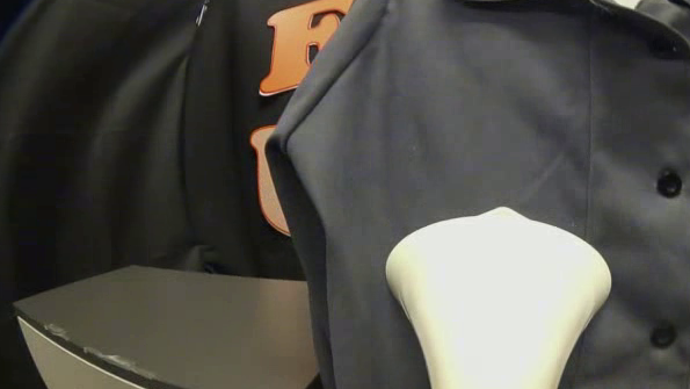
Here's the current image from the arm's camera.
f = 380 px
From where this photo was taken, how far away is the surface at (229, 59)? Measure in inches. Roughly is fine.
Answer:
~44 inches
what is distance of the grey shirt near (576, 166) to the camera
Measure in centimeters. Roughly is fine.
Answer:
~17 centimeters
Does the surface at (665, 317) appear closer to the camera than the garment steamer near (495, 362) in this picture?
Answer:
No
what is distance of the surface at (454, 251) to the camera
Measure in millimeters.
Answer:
~147 millimeters
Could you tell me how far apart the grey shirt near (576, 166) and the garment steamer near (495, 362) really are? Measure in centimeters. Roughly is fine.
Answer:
~13 centimeters
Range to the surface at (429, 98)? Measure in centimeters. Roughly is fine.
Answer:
~21 centimeters
